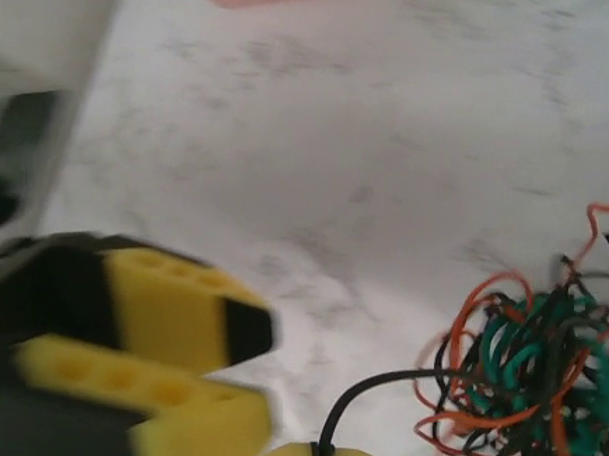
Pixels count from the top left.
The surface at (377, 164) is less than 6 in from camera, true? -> No.
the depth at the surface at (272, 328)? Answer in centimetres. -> About 19.7 cm.
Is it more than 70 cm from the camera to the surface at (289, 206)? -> No.
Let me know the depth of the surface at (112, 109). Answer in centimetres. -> About 60.7 cm.
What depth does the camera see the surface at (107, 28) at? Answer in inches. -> About 28.7 in.
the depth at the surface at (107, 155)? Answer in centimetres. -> About 58.8 cm.
